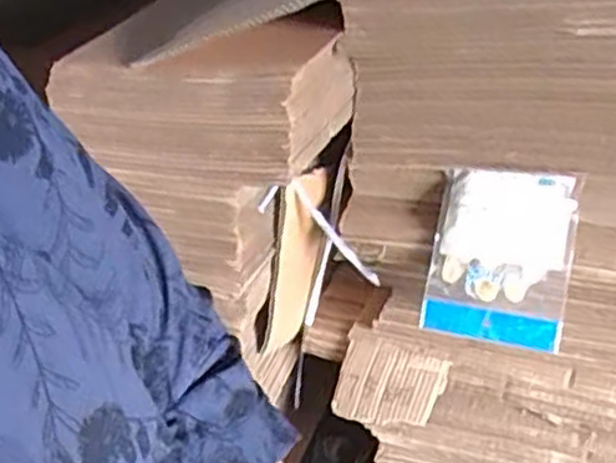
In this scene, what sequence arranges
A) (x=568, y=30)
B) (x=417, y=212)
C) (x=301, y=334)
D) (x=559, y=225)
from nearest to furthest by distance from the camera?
(x=568, y=30)
(x=559, y=225)
(x=417, y=212)
(x=301, y=334)

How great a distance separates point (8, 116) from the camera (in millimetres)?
211

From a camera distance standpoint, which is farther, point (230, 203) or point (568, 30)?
point (230, 203)

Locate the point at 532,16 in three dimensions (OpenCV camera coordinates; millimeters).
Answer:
(189, -182, 703)

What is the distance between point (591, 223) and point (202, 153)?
38.6cm

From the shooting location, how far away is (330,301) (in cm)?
99.8

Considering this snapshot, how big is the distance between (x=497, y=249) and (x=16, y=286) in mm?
675

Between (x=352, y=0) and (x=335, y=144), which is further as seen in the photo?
(x=335, y=144)

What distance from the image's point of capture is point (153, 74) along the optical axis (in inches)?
30.68

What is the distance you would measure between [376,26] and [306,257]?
1.030 feet

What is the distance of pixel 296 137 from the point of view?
75.0 centimetres

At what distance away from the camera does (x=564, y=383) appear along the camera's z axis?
84.2 cm

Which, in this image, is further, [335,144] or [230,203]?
[335,144]

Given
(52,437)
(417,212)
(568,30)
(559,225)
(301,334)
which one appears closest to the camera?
(52,437)

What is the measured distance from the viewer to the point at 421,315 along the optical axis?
87.5 centimetres

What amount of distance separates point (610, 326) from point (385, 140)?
0.29m

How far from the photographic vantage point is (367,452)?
96.5cm

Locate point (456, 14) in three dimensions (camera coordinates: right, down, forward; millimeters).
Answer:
(130, -191, 728)

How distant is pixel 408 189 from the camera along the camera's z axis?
876 millimetres

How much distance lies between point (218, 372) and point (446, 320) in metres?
0.54

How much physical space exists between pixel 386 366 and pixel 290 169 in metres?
0.29

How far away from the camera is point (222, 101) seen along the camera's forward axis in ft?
2.49

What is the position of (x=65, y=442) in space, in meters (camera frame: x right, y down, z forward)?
(-0.064, 0.056, 0.209)
